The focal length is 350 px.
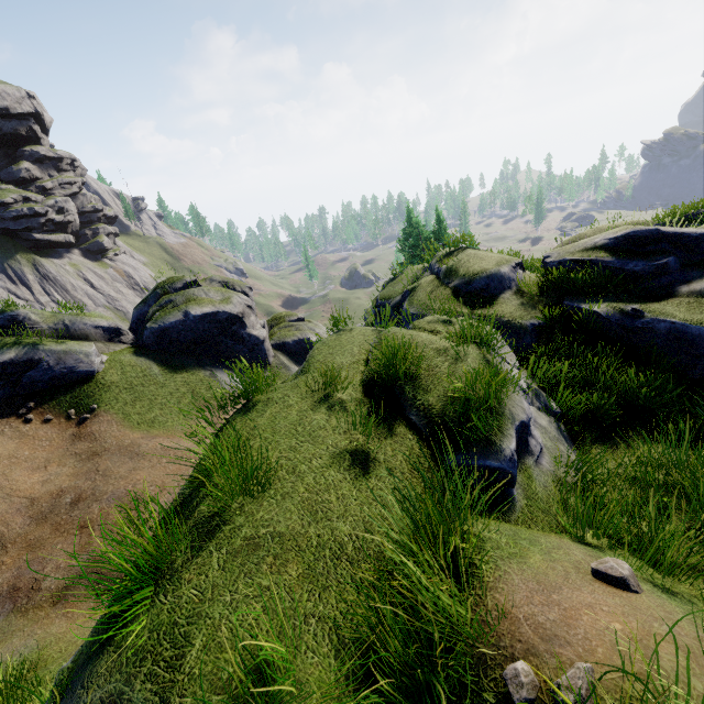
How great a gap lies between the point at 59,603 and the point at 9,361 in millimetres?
9409

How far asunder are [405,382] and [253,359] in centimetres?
1537

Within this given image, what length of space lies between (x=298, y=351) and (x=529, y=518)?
19.2 m

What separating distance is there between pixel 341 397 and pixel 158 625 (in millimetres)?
3450

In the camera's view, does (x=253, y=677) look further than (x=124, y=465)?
No

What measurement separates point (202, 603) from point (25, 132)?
2689 inches

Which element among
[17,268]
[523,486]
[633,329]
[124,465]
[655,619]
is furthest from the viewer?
[17,268]

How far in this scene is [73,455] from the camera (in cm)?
1190

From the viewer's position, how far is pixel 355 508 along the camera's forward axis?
12.2ft

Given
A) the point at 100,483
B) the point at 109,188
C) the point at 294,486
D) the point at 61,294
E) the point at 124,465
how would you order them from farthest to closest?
the point at 109,188 → the point at 61,294 → the point at 124,465 → the point at 100,483 → the point at 294,486

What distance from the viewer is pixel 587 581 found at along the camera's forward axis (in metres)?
2.81

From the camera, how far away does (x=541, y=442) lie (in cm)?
570

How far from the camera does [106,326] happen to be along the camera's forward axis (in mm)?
16406

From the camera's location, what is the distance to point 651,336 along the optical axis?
23.7 feet

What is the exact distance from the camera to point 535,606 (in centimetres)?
246

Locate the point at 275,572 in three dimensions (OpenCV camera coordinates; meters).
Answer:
(-0.65, 1.86, 2.97)

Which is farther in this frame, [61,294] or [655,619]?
[61,294]

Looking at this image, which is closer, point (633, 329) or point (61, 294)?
point (633, 329)

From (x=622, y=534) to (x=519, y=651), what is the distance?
2847mm

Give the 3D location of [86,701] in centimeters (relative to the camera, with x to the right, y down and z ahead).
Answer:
(-178, 234, 235)

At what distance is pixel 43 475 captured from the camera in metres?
11.1

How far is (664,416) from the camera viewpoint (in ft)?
20.7

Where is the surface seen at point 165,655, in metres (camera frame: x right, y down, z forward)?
(-1.28, 2.08, 2.42)
